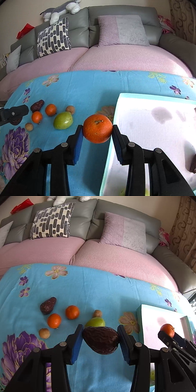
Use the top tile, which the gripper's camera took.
From where the picture was taken, pixel [144, 35] is about 537 millimeters away.
From where the picture was taken, the green fruit at [62, 122] is about 189 millimeters away.
From where the picture was taken, the teal-rimmed white tray at [157, 99] is about 194 millimeters away.
From where the picture was taken, pixel [138, 137] is about 160 millimeters away.
From where the picture was taken, pixel [61, 175] is about 39 millimeters away.
From where the picture was taken, pixel [173, 94] is about 223 millimeters away.
distance from the green fruit at [62, 122] to pixel [144, 35] is roughly 786 millimeters
From the lens, pixel [68, 84] is about 326 millimeters away.
